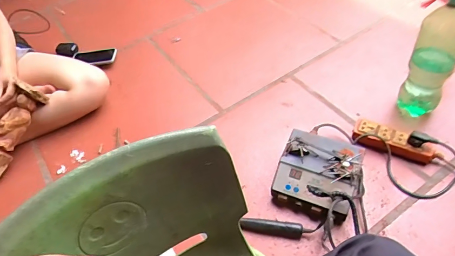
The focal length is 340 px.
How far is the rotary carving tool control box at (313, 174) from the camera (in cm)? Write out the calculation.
Edges: (278, 163), (357, 189)
Actual size parallel to the image plane ≈ 19.3 cm
Size in pixels = √((357 - 278)² + (189 - 163)²) = 83 px
Depth = focal length × actual size / size in pixels = 340 × 19.3 / 83 = 79.1 cm
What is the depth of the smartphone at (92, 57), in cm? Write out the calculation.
Edges: (72, 57), (117, 52)
Actual size parallel to the image plane ≈ 15.5 cm
Size in pixels = √((117 - 72)² + (57 - 52)²) = 45 px
Depth = focal length × actual size / size in pixels = 340 × 15.5 / 45 = 117.1 cm
